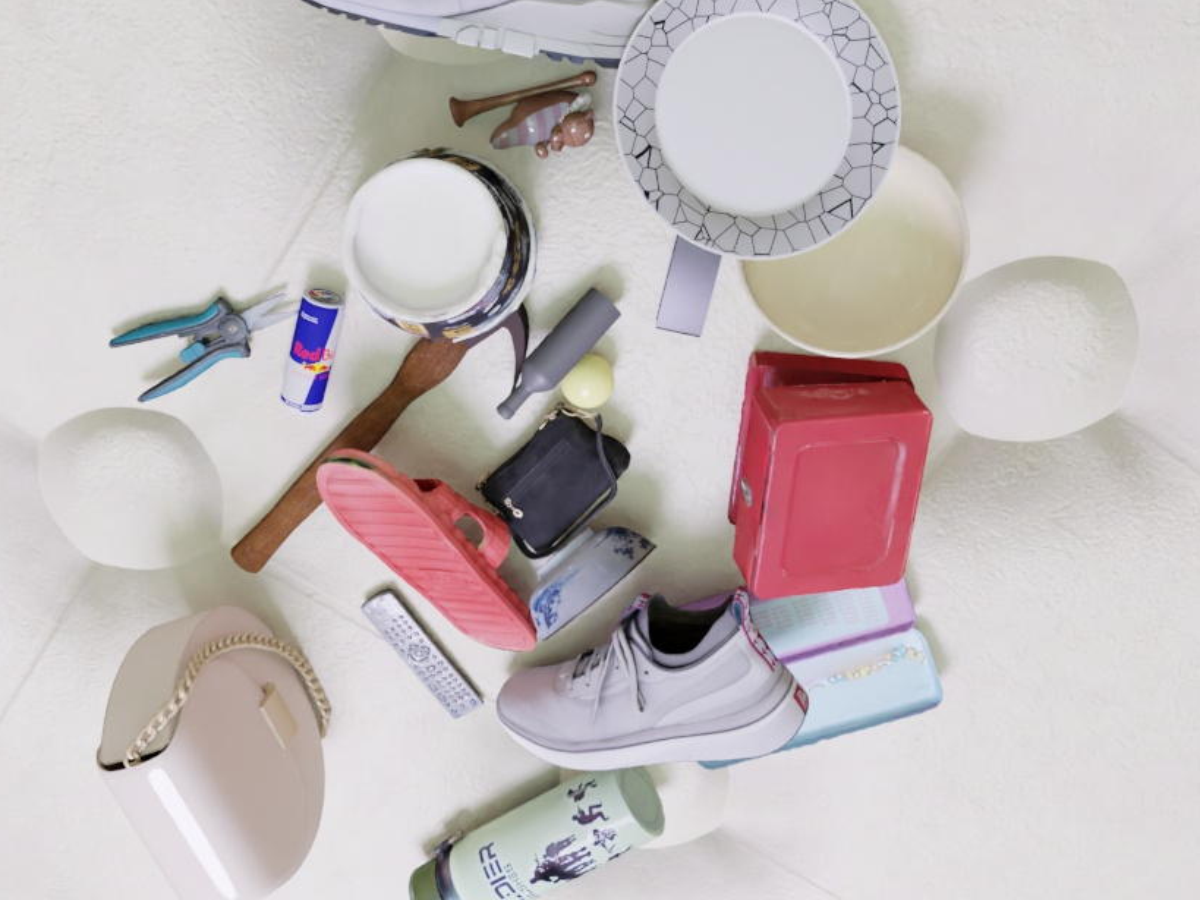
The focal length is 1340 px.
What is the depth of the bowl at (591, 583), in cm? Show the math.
Endpoints: (536, 637), (653, 542)
Actual size ≈ 11.5 cm
Size in pixels = √((653 - 536)² + (637 - 542)²) = 151 px
Depth = focal length × actual size / size in pixels = 1340 × 11.5 / 151 = 102.1 cm
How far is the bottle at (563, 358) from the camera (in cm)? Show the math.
Endpoints: (609, 299), (500, 416)
Actual size ≈ 11.6 cm
Size in pixels = √((609 - 500)² + (416 - 299)²) = 160 px
Depth = focal length × actual size / size in pixels = 1340 × 11.6 / 160 = 97.2 cm
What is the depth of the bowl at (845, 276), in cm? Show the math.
Endpoints: (772, 327), (956, 192)
Actual size ≈ 15.5 cm
Size in pixels = √((956 - 772)² + (327 - 192)²) = 228 px
Depth = focal length × actual size / size in pixels = 1340 × 15.5 / 228 = 91.1 cm
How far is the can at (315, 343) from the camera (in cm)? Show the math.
Endpoints: (325, 289), (299, 411)
Actual size ≈ 9.3 cm
Size in pixels = √((325 - 299)² + (411 - 289)²) = 125 px
Depth = focal length × actual size / size in pixels = 1340 × 9.3 / 125 = 99.7 cm
